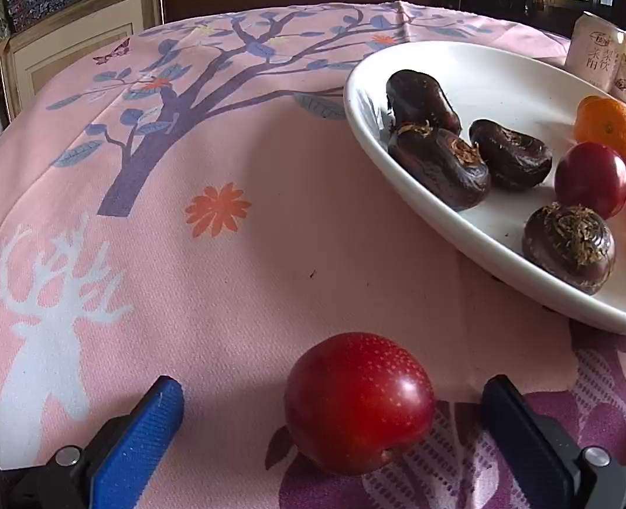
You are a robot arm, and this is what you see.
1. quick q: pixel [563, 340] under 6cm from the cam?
No.
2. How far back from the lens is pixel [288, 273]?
Pixel [288, 273] sits about 14.0cm away.
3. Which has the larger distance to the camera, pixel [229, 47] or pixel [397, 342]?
Pixel [229, 47] is more distant.
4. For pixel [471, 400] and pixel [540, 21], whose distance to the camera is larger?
Pixel [540, 21] is further away.
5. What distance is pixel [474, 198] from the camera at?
Depth: 13.3cm.
